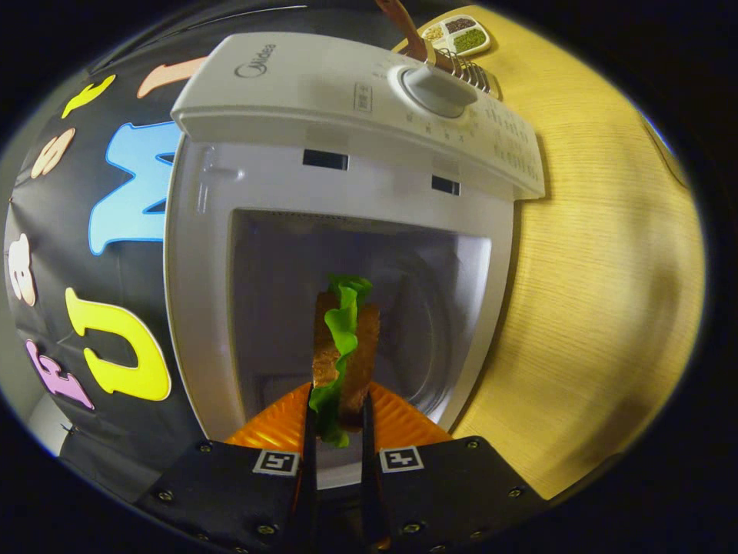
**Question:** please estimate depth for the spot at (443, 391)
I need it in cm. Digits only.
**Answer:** 20.1

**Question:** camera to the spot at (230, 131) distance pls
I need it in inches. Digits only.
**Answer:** 2.9

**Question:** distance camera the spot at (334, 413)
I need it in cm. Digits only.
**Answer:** 10.5

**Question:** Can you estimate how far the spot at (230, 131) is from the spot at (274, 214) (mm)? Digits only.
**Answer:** 53

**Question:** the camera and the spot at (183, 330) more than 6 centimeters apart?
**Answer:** Yes

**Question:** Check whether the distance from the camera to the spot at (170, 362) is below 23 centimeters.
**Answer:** No

